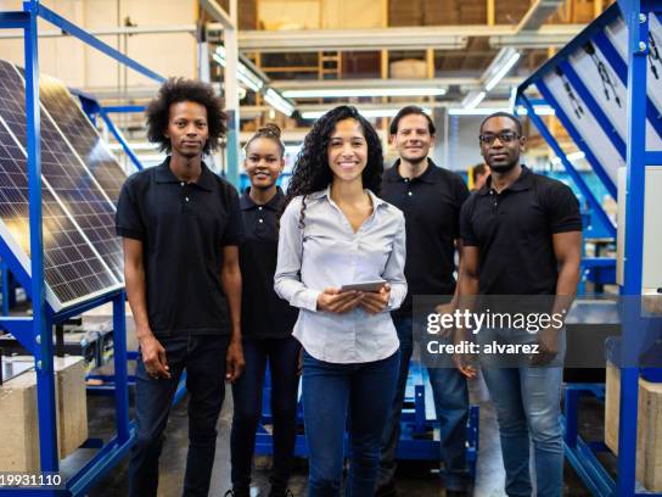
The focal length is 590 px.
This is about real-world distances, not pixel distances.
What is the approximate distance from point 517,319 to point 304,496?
4.94 feet

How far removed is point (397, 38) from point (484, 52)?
426 cm

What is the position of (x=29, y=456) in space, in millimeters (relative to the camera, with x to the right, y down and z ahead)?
(-1287, 887, 2564)

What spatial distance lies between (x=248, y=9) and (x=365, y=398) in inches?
266

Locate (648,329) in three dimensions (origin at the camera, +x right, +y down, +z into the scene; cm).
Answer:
(137, 35, 253)

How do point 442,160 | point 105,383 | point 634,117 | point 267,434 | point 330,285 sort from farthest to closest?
1. point 442,160
2. point 105,383
3. point 267,434
4. point 634,117
5. point 330,285

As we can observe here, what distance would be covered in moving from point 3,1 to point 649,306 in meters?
9.46

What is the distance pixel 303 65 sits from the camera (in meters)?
10.2

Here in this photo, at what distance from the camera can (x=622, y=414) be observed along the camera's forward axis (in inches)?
94.7

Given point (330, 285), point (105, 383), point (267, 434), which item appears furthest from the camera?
point (105, 383)

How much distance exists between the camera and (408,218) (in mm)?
2773

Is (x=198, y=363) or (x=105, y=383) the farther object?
(x=105, y=383)

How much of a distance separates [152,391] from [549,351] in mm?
1563

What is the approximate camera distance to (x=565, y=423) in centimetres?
346

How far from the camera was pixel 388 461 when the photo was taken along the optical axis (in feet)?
9.76

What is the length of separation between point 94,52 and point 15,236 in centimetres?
777

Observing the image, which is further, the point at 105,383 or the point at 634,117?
the point at 105,383

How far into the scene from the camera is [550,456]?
2325 millimetres

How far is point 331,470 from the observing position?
6.33 ft

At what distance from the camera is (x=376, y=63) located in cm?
1035

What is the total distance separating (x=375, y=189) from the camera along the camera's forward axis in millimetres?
2178

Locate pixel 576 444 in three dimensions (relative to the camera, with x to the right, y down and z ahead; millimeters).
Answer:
(1409, 1122, 3366)

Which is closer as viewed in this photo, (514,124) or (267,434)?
(514,124)
